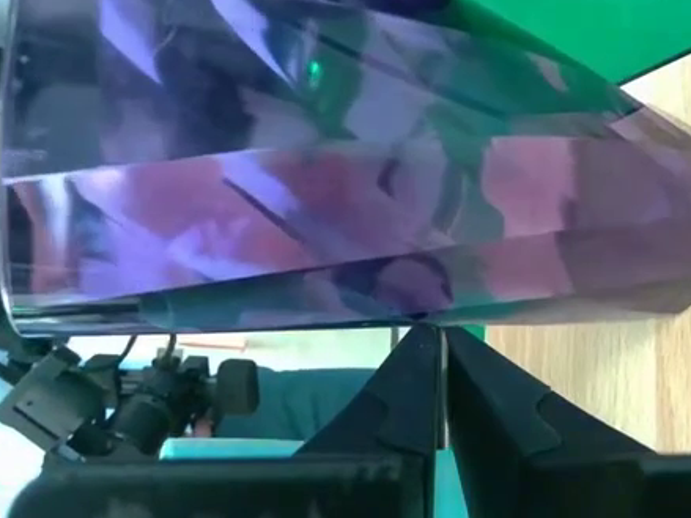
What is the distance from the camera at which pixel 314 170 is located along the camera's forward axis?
0.285 ft

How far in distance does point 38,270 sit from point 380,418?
5.8 centimetres

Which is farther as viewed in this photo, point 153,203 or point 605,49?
point 605,49

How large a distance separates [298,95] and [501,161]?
0.124 ft

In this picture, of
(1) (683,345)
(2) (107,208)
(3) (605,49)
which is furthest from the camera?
(3) (605,49)

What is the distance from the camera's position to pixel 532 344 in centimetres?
19.6

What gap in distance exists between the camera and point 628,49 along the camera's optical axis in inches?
8.87

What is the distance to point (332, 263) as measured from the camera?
0.300 ft

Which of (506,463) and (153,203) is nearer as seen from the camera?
(506,463)

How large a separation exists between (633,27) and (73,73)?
23.8 cm

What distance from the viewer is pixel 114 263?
0.09m

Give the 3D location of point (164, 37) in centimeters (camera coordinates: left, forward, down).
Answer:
(2.9, 8.8, -3.7)

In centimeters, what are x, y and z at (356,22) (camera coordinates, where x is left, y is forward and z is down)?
(-0.2, 9.2, -4.2)

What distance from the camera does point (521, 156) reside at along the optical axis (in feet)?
0.30

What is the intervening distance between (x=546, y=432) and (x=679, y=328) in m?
0.11

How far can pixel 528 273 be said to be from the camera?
0.322ft

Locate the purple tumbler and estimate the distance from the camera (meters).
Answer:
[358, 166], 0.088 meters

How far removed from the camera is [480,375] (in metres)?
0.08
